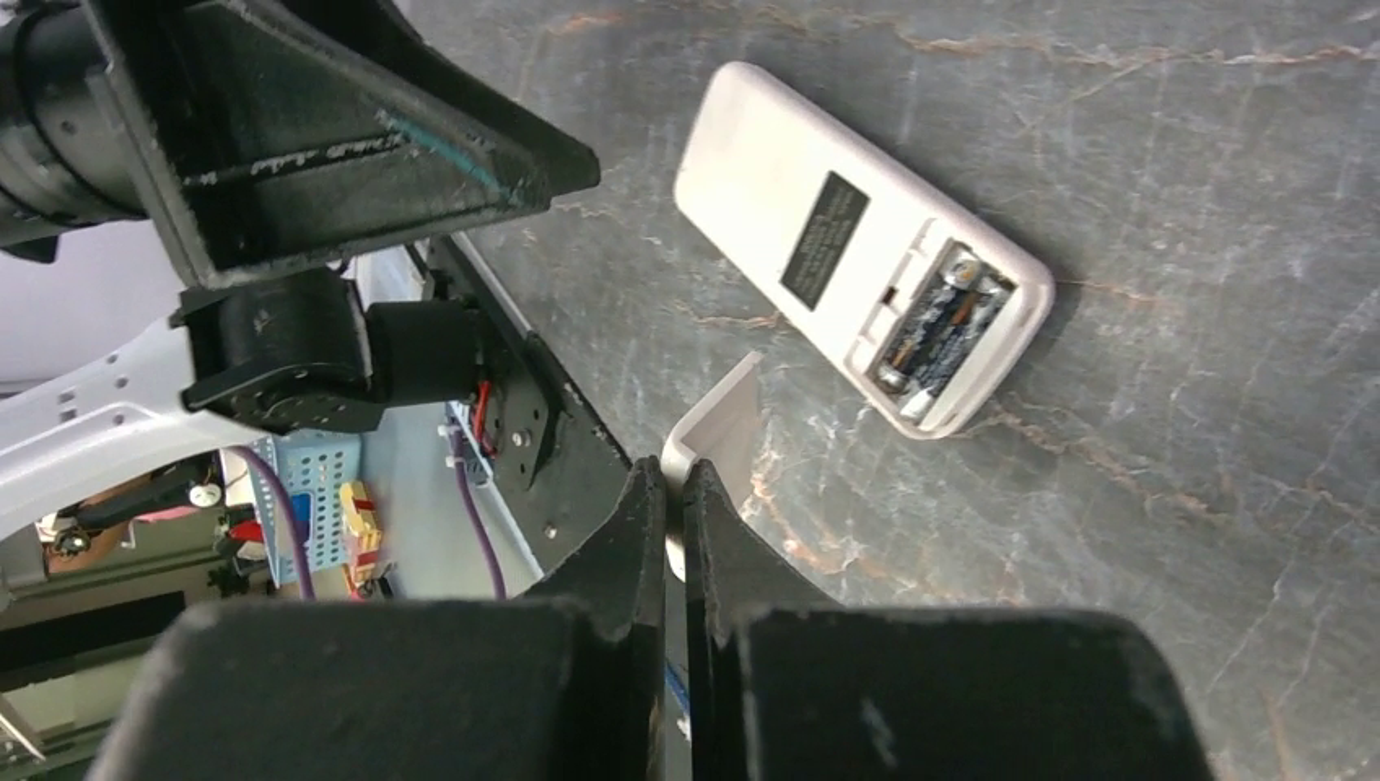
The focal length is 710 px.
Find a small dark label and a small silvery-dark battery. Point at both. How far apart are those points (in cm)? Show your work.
Small dark label: at (835, 215), depth ≈ 19.5 cm
Small silvery-dark battery: at (941, 300), depth ≈ 17.6 cm
Gap in the image plane ≈ 3.4 cm
Depth gap = 19.5 - 17.6 = 1.9 cm
Distance = sqrt(gap in the image plane^2 + depth gap^2) = sqrt(3.4^2 + 1.9^2) = 3.9 cm
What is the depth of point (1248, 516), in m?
0.142
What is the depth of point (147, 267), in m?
0.598
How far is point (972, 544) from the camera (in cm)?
19.2
